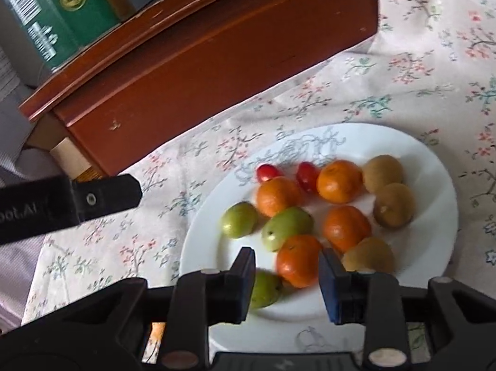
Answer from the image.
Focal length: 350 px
Input: How distant is the dark red tomato seen at column 307, row 174 from the white plate seen at column 297, row 323? (Unit: millimetres)
Output: 114 mm
Input: Before I do anything, I need to know how wide the dull yellow-brown fruit seen at column 394, row 199 is. (Unit: millimetres)
Output: 26 mm
Input: For this image, determine the depth of the dark red tomato seen at column 307, row 174. (Unit: millimetres)
Output: 266 mm
